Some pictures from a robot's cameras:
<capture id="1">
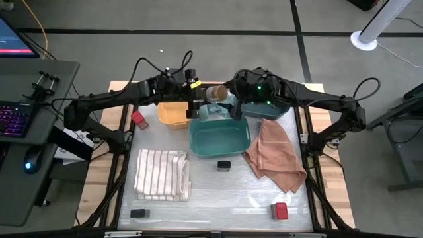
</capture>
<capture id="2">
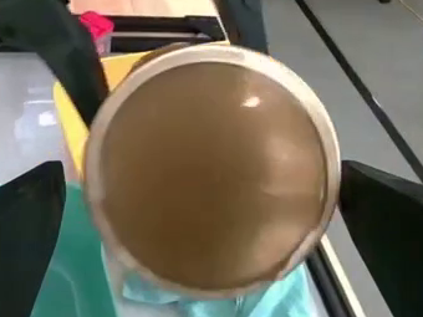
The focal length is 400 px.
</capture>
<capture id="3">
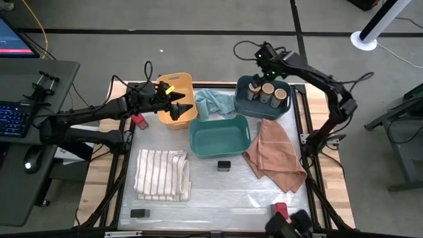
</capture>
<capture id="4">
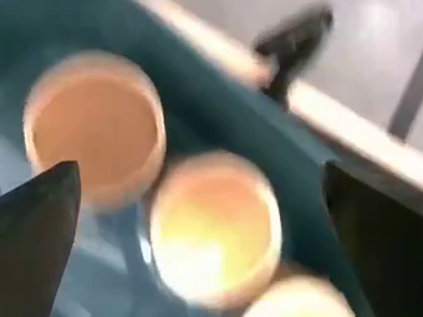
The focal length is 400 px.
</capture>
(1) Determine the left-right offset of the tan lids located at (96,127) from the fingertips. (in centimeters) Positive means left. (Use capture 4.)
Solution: 4.1
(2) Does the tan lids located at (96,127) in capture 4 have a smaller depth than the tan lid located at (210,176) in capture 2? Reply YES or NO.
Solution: NO.
